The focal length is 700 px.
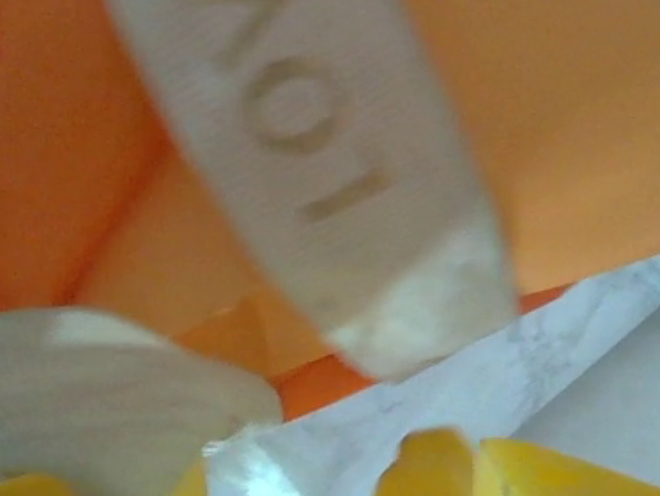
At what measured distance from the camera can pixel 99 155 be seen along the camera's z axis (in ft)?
0.259

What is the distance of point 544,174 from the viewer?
75 mm

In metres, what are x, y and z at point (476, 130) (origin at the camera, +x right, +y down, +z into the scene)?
(0.016, -0.013, 0.075)

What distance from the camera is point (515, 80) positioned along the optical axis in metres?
0.073

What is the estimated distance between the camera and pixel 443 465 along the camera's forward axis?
0.423 feet

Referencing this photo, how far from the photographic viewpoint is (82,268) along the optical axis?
0.083 meters

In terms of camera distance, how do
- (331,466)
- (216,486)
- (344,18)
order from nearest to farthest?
1. (344,18)
2. (216,486)
3. (331,466)

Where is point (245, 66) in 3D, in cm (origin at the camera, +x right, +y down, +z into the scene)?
(-0.9, -2.0, 7.5)

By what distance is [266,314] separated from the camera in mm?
84

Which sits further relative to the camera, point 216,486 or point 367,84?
point 216,486

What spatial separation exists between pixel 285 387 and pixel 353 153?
46 mm

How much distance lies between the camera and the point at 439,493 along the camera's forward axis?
123 mm

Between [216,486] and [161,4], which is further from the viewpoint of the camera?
[216,486]

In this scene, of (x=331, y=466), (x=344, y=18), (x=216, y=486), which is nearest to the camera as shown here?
(x=344, y=18)

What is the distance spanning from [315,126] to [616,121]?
32 millimetres

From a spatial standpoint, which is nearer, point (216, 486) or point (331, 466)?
point (216, 486)

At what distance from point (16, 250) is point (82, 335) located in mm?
13

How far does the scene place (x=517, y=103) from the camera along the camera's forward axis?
0.241 ft

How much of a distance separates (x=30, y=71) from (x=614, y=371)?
2.264 ft

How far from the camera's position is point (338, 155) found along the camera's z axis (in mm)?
73

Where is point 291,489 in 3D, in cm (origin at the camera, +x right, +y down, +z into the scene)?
(-2.0, 12.5, 35.7)

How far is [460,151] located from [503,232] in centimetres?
1.0
